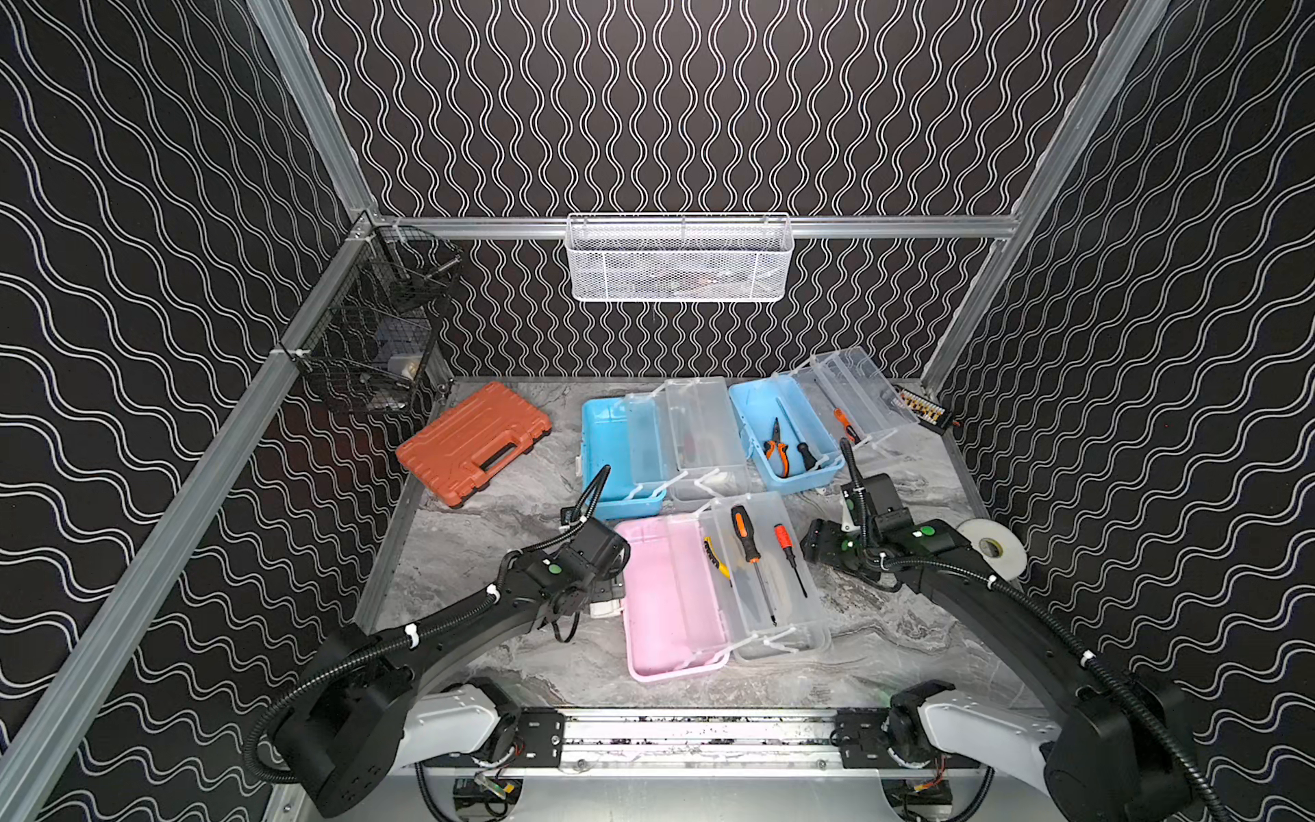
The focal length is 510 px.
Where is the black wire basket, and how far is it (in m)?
(376, 333), 0.919 m
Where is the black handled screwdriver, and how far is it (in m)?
(809, 460), 1.041 m
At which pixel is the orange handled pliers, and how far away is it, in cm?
(777, 442), 109.5 cm
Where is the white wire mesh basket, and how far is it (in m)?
(606, 256), 0.869 m
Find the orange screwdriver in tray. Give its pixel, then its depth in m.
(841, 416), 1.035 m
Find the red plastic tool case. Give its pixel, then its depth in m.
(457, 454), 1.028 m
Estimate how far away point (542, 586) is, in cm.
59.3
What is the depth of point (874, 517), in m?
0.658
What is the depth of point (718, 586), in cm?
85.3
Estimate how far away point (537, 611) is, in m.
0.575
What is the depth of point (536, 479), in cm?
105.6
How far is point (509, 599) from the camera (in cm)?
55.3
